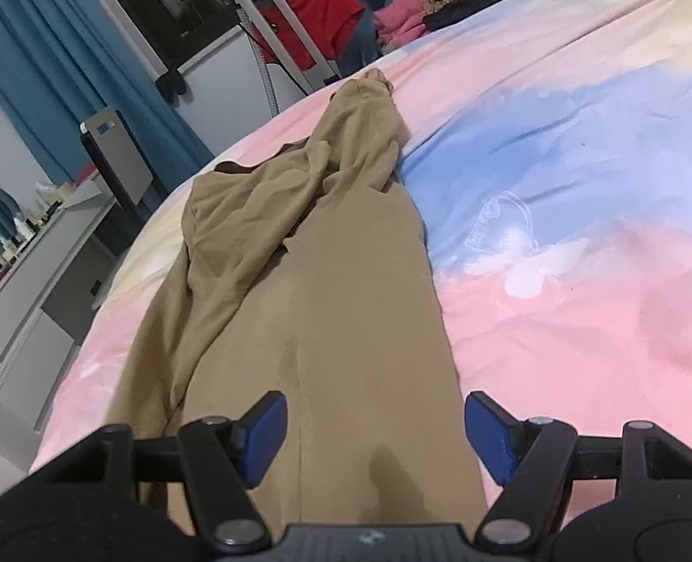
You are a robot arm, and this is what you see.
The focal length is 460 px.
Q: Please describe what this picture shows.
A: A black gripper with blue pads faces a tan piece of clothing laid on a bed with a pink, blue and yellow cover, with a desk and a blue curtain in the background.
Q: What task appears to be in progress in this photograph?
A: Folding a garment
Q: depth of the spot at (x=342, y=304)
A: approximately 308 mm
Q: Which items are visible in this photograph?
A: A tan garment, a pastel bedspread, a blue curtain, a desk, a chair, some other clothing and a black gripper with blue pads are visible.
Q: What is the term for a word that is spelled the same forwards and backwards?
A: A palindrome
